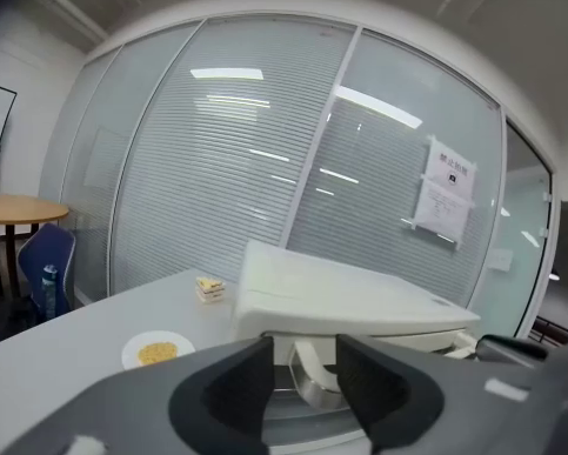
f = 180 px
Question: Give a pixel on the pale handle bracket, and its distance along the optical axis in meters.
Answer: [309, 370], 0.088 m

